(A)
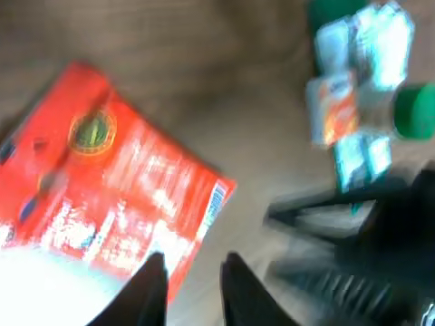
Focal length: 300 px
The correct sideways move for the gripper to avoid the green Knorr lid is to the left.
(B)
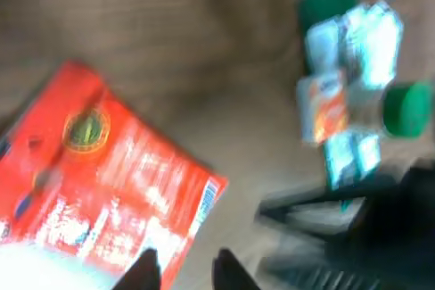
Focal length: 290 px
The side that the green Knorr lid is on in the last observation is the right.
